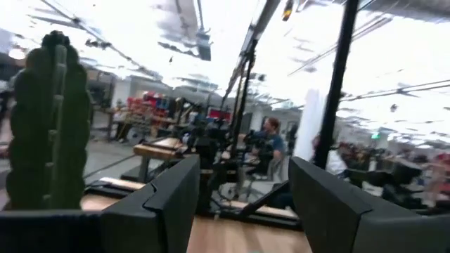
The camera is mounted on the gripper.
Tell the distance of the fingers tips to the green cactus located at (49, 119).
Answer: The Euclidean distance from the gripper fingertips to the green cactus located at (49, 119) is 21.2 centimetres.
